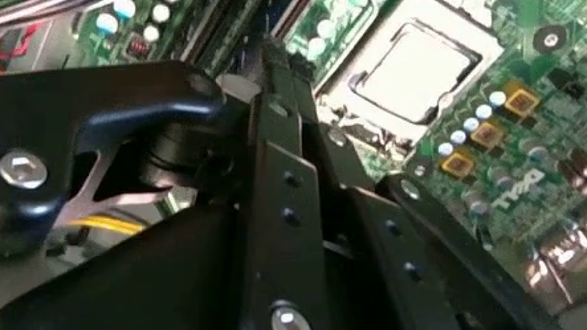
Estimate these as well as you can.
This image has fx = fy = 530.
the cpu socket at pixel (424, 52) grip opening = 5.5 centimeters.
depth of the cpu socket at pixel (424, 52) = 19.4 centimeters.
